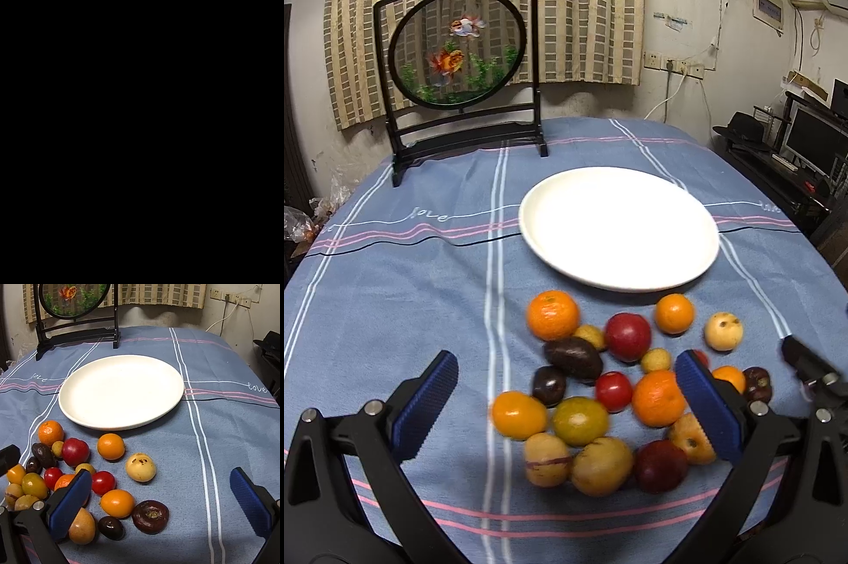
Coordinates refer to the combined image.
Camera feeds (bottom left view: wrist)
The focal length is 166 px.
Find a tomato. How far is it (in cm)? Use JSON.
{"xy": [103, 483], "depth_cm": 18.0}
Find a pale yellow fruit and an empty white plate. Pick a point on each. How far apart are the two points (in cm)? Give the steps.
Pale yellow fruit: pixel (141, 467), depth ≈ 19.0 cm
Empty white plate: pixel (120, 390), depth ≈ 34.2 cm
Offset in the image plane ≈ 13.6 cm
Depth offset = 34.2 - 19.0 = 15.2 cm
Distance = √(offset in the image plane² + depth offset²) = √(13.6² + 15.2²) = 20.4 cm
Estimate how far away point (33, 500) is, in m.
0.138
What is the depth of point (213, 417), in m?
0.296
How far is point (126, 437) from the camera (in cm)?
25.4
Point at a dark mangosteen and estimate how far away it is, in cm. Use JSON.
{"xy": [150, 516], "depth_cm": 16.1}
